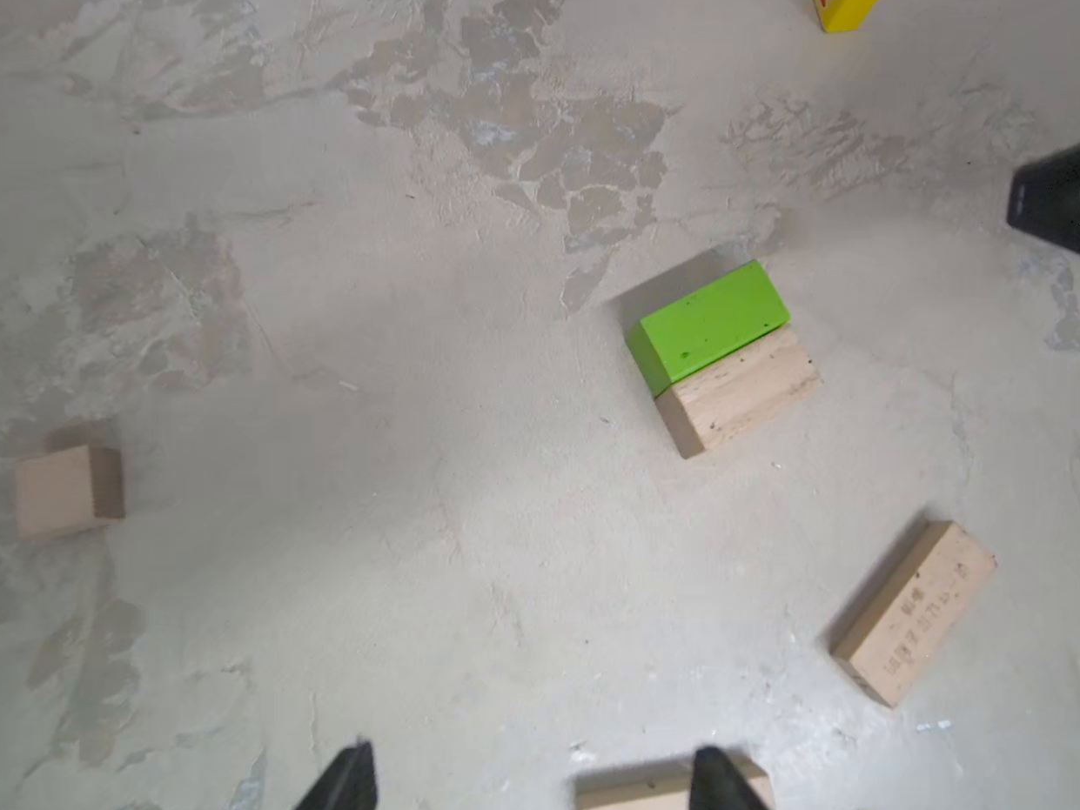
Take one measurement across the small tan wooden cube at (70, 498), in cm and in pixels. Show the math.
Actual span ≈ 3.3 cm
Opposite edges: (61, 448), (76, 532)
Span in pixels = sqrt((76 - 61)^2 + (532 - 448)^2) = 85 px
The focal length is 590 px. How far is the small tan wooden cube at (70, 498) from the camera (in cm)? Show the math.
Depth = focal length * actual span / span in pixels = 590 * 3.3 / 85 = 22.9 cm
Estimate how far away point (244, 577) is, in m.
0.248
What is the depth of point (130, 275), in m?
0.276
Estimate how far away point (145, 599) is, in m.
0.245
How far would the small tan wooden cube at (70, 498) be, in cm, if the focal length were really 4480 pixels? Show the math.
Depth = focal length * actual span / span in pixels = 4480 * 3.3 / 85 = 173.9 cm
